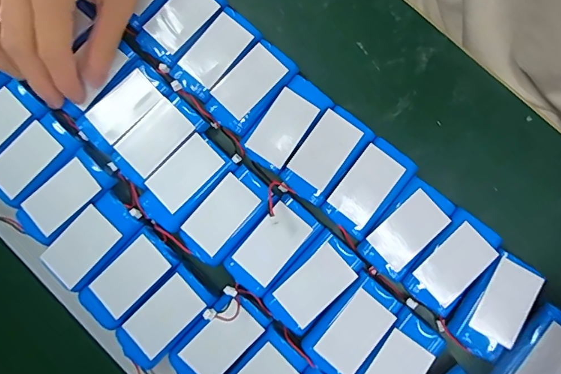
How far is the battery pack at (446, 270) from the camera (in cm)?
29.2
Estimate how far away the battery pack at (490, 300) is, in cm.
28.6
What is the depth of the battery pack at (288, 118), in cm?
30.7
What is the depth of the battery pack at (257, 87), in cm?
31.0
